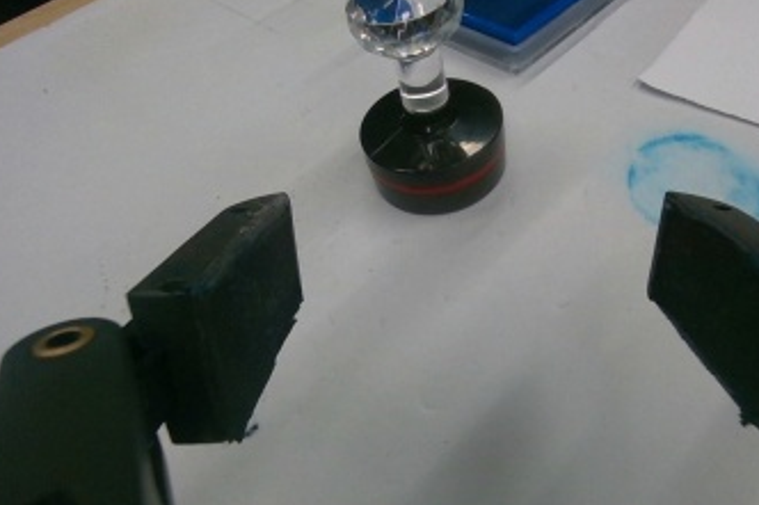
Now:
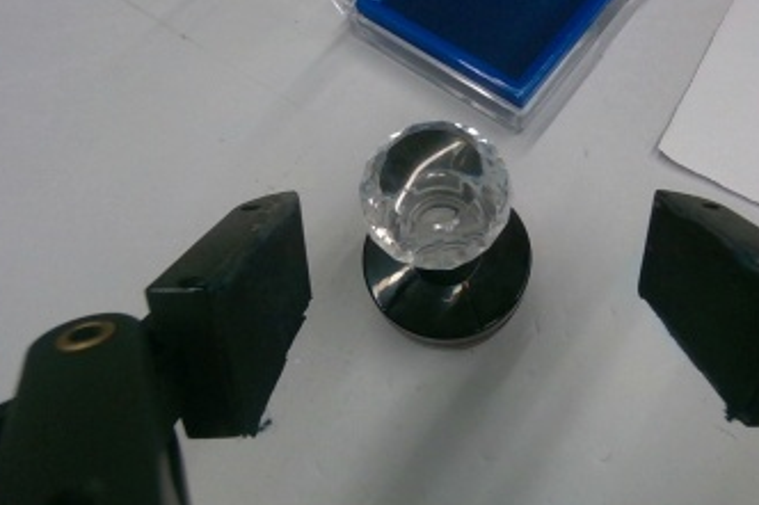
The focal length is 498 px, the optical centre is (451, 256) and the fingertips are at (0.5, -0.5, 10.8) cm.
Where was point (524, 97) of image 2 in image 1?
[519, 39]
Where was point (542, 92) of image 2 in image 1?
[536, 40]
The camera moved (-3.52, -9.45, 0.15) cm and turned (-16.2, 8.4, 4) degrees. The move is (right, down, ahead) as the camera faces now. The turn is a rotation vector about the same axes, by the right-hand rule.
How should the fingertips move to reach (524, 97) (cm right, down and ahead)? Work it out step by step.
Same point in image 1: (519, 39)
Lens distortion: small
Without the rotation = (519, 39) rotated by (16.2, -8.4, -4) degrees = (427, -158)
Parallax in y = -158 − 97 = -255 px
Pixels from centre = -158 − 256 = -414 px
Depth = (focal length × move down − pixels from centre × move ahead) ÷ parallax = (498 × (-9.45) − (-414) × 0.15) ÷ (-255) = (-4706.1 − (-62.1)) ÷ (-255) = -4644 ÷ (-255) = 18.2 cm
Right of the camera = (x − centre x) × depth ÷ focal length = (524 − 451) × 18.2 ÷ 498 = 2.7 cm
Down from the camera = (y − centre y) × depth ÷ focal length = (97 − 256) × 18.2 ÷ 498 = -5.8 cm
From the fingertips = (right, down, depth) − fingertips = (2.7, -5.8, 18.2) − (0.5, -0.5, 10.8) = (2.2, -5.3, 7.4) cm
Is that point where the fingertips would close? no
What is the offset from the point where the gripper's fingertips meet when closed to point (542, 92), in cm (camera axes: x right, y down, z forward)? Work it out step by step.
Same point in image 1: (536, 40)
Lens distortion: small
Without the rotation = (536, 40) rotated by (16.2, -8.4, -4) degrees = (447, -156)
Parallax in y = -156 − 92 = -248 px
Pixels from centre = -156 − 256 = -412 px
Depth = (focal length × move down − pixels from centre × move ahead) ÷ parallax = (498 × (-9.45) − (-412) × 0.15) ÷ (-248) = (-4706.1 − (-61.8)) ÷ (-248) = -4644.3 ÷ (-248) = 18.7 cm
Right of the camera = (x − centre x) × depth ÷ focal length = (542 − 451) × 18.7 ÷ 498 = 3.4 cm
Down from the camera = (y − centre y) × depth ÷ focal length = (92 − 256) × 18.7 ÷ 498 = -6.2 cm
From the fingertips = (right, down, depth) − fingertips = (3.4, -6.2, 18.7) − (0.5, -0.5, 10.8) = (2.9, -5.7, 7.9) cm
Is that point where the fingertips would close? no
